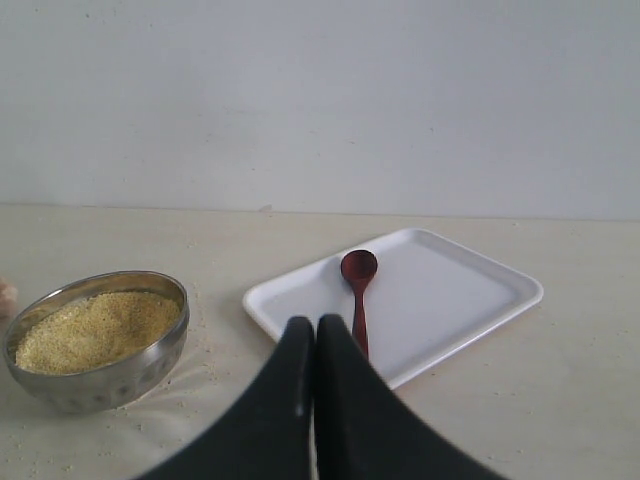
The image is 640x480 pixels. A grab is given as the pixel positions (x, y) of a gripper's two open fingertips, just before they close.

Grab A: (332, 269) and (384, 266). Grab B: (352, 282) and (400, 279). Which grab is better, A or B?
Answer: A

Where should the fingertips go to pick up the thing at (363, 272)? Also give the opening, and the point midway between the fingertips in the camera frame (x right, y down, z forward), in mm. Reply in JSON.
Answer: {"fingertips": [[329, 282], [391, 280]], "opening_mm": 67, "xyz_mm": [46, 67, 535]}

